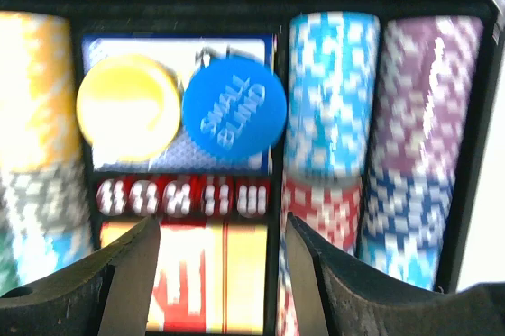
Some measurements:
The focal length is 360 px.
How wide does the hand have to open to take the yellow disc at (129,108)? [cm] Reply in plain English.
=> A grasp on the yellow disc at (129,108) requires a jaw opening of about 5.0 cm.
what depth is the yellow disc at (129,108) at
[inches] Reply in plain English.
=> The depth of the yellow disc at (129,108) is 6.6 in.
